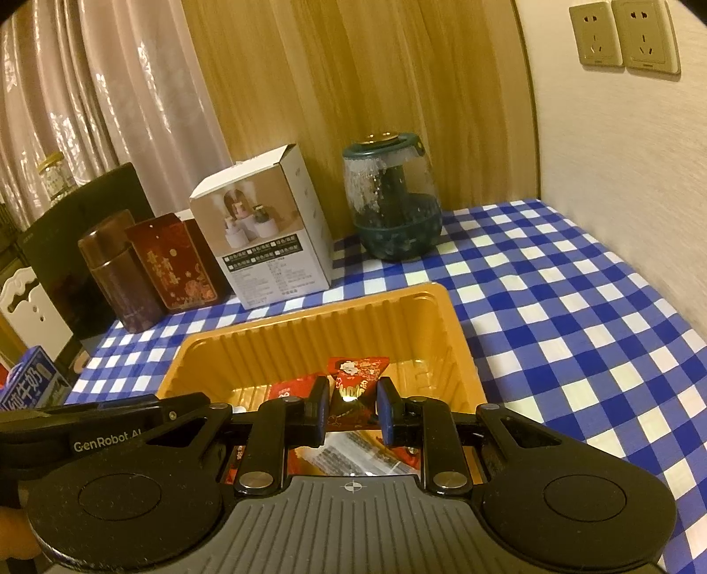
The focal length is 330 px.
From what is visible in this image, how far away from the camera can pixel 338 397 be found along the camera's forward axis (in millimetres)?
137

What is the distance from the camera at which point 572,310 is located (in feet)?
0.97

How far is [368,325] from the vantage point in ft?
0.97

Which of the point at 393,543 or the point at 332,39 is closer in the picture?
the point at 393,543

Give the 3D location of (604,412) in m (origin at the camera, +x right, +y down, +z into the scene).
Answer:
(0.204, 0.087, 0.200)

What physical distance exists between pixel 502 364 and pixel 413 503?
0.26 meters

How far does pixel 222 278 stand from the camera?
50.1cm

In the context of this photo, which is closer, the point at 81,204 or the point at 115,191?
the point at 81,204

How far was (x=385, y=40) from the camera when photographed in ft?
1.20

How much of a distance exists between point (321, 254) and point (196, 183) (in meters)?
1.15

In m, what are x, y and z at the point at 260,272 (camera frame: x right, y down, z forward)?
(-0.122, -0.044, 0.427)

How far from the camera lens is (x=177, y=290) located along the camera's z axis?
47.5 centimetres

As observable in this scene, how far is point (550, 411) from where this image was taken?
0.22 m

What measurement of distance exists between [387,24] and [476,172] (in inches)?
11.14

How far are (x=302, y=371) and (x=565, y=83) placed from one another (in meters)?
0.52

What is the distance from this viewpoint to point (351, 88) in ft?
1.35

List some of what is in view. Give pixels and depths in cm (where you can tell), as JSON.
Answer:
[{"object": "tray", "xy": [309, 327], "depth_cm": 30.2}, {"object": "blue milk carton", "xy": [31, 384]}, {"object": "red patterned candy packet", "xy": [356, 375], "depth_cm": 14.6}]

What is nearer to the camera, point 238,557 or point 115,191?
point 238,557
